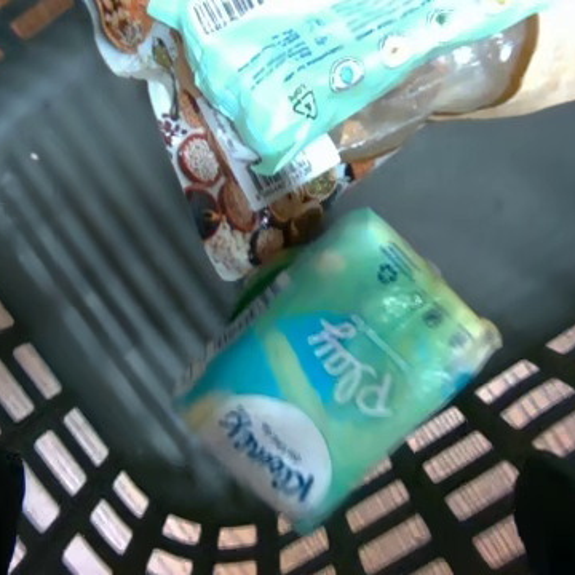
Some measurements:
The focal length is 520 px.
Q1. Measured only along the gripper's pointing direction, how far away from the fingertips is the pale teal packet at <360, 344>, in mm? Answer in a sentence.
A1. The approach depth from the fingertips to the pale teal packet at <360, 344> is about 39 millimeters.

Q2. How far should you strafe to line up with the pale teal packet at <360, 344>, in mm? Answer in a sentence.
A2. The left/right displacement of the pale teal packet at <360, 344> relative to the tool tip is 25 millimeters right.

